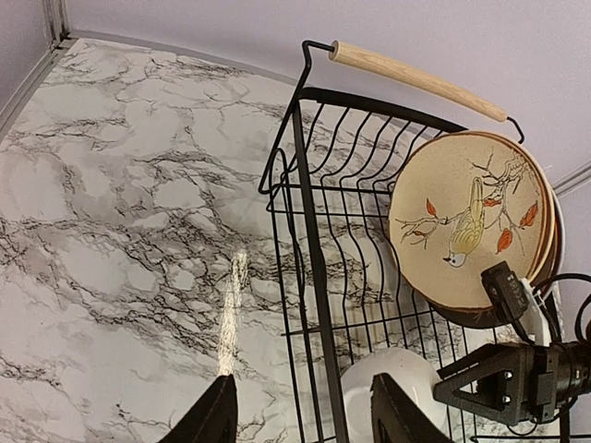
closer to camera (the spot at (146, 91) vs the spot at (112, 170)) ... The spot at (112, 170)
the spot at (367, 79) depth ... 482 mm
distance from camera to the spot at (378, 318) ... 367 mm
farther of the spot at (483, 199) and the spot at (340, 133) ... The spot at (340, 133)
the spot at (536, 343) distance from viewpoint ... 210 mm
